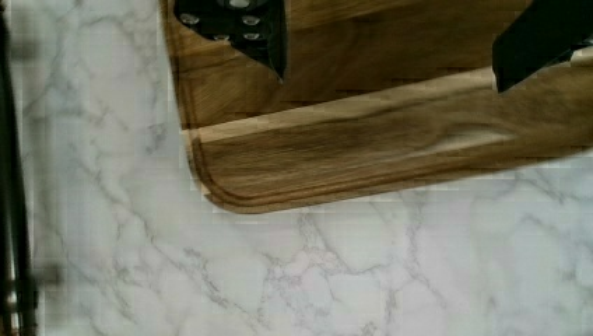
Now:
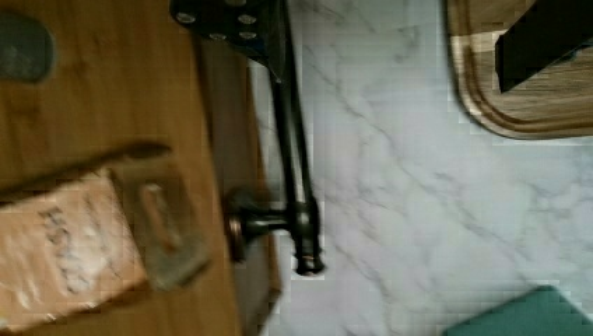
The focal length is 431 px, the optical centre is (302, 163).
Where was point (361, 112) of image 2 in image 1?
[118, 197]
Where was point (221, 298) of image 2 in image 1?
out of view
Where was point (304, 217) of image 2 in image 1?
[14, 294]
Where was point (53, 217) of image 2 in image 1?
out of view
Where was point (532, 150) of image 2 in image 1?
[263, 223]
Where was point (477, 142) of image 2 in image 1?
[217, 218]
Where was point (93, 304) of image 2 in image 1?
out of view
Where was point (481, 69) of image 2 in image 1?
[209, 156]
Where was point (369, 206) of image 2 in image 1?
[126, 286]
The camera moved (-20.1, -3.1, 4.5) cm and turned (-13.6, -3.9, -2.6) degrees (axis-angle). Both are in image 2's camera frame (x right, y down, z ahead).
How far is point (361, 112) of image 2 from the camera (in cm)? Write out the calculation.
In image 1: (118, 197)
Lens distortion: small
Without the rotation = (118, 197) rotated by (13.6, 3.9, 2.6) degrees = (151, 87)
Shift in x = 151 − 361 = -210 px
Pixels from centre = 151 − 302 = -151 px
Depth = (focal length × move right − pixels from centre × move ahead) / shift = (431 × (-20.1) − (-151) × 4.5) / (-210) = (-8663.1 − (-679.5)) / (-210) = -7983.6 / (-210) = 38.0 cm
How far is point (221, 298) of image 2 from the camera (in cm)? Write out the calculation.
In image 1: out of view, so can't triangulate
Depth by eye ≈ 28.6 cm
